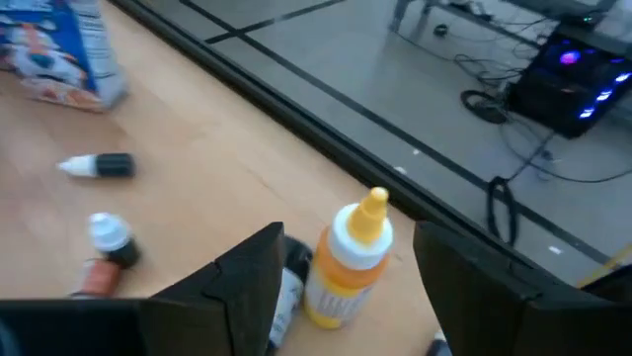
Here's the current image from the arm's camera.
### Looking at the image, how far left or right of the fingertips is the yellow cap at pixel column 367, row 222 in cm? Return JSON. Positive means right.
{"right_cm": 1.0}

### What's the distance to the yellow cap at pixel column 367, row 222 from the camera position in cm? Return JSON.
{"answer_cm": 13.0}

